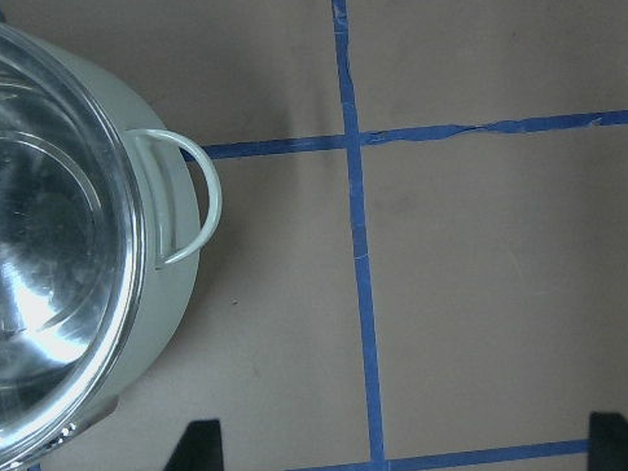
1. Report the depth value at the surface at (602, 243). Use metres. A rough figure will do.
0.43m.
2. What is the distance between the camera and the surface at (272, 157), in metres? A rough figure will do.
0.43m.
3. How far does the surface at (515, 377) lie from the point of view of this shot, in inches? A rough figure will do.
17in.
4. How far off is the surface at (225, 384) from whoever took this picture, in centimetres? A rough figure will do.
44cm.
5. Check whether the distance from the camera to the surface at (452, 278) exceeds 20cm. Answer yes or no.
Yes.
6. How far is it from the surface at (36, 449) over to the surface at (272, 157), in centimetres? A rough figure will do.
23cm.
